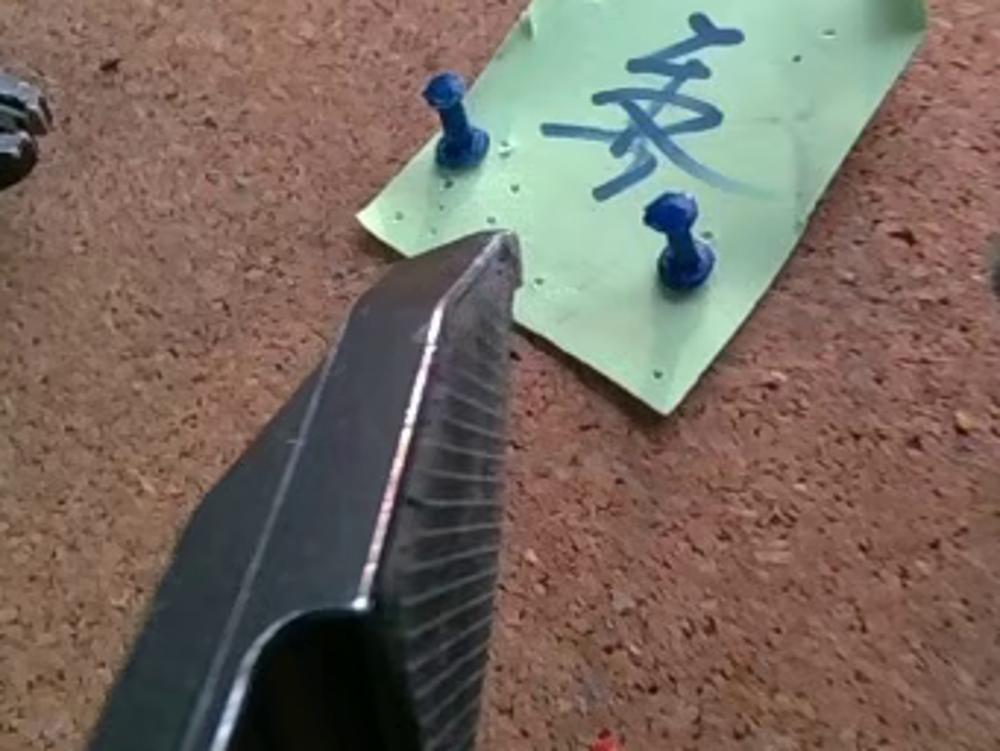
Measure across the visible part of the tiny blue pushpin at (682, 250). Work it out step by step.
Physical span ~ 1.2 cm
Endpoints: (663, 194), (695, 288)
Span in the image = sqrt((695 - 663)**2 + (288 - 194)**2) = 99 px
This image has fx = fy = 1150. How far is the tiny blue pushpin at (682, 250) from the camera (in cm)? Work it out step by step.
Depth = focal length * physical span / span in the image = 1150 * 1.2 / 99 = 13.9 cm
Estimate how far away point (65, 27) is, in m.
0.18
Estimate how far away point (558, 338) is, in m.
0.14
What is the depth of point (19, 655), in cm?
13.0
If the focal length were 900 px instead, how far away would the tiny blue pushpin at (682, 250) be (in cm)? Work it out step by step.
Depth = focal length * physical span / span in the image = 900 * 1.2 / 99 = 10.9 cm
